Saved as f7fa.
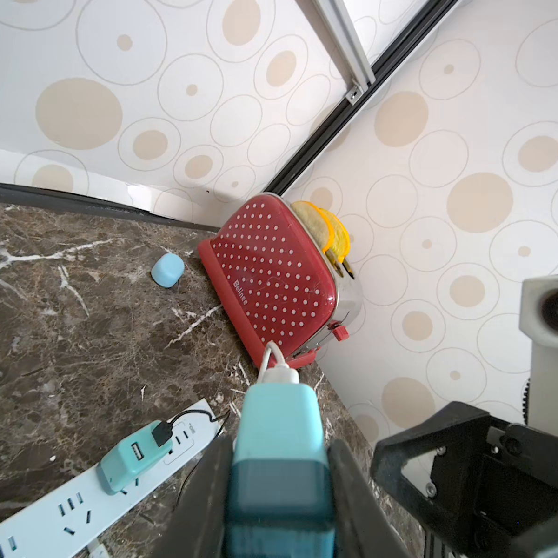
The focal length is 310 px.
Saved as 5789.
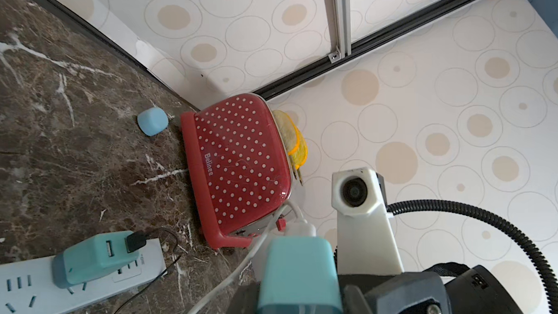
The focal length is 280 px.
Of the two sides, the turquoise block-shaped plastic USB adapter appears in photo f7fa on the left.
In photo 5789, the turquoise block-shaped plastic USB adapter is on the left.
